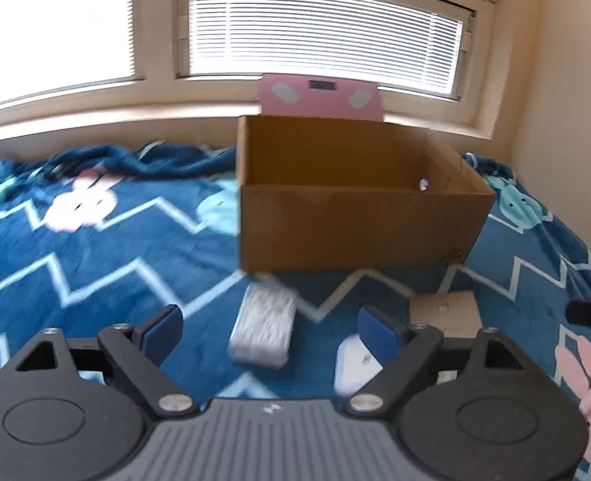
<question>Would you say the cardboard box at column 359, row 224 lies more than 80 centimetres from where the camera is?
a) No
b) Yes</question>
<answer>a</answer>
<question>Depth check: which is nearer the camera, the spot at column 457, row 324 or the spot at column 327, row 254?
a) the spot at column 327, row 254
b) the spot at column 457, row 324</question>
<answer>b</answer>
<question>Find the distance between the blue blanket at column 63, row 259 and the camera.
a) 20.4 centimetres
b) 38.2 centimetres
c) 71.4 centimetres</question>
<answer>b</answer>
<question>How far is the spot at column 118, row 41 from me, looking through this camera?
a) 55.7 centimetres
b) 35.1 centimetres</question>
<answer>a</answer>
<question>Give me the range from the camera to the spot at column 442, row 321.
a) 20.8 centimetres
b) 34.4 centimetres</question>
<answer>b</answer>
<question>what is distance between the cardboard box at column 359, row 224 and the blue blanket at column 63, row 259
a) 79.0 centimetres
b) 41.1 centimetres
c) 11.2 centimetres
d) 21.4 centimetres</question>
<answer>b</answer>
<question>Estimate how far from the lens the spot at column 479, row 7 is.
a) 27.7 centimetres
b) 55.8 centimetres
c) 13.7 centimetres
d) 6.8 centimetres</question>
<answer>b</answer>
